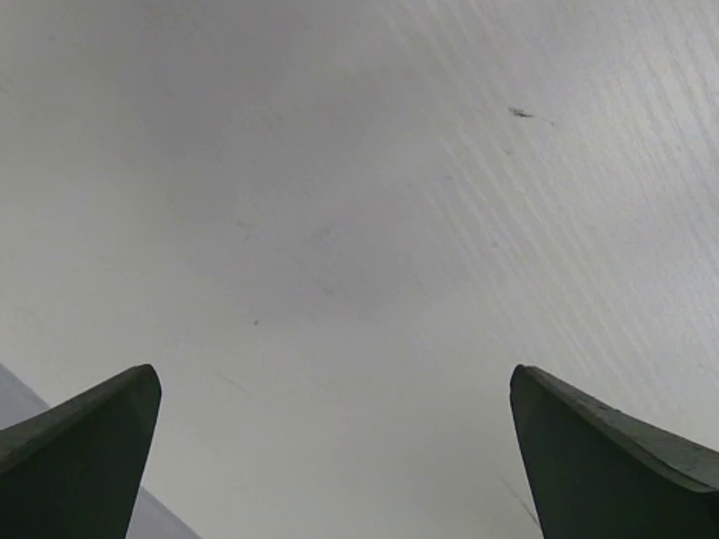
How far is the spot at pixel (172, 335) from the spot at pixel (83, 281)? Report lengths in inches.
It's about 1.9 inches.
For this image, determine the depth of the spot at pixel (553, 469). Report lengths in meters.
That's 0.120 meters.
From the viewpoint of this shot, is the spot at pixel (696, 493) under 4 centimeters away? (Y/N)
N
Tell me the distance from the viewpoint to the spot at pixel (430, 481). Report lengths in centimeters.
About 31.8 centimeters from the camera.
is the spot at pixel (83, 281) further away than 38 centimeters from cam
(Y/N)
N
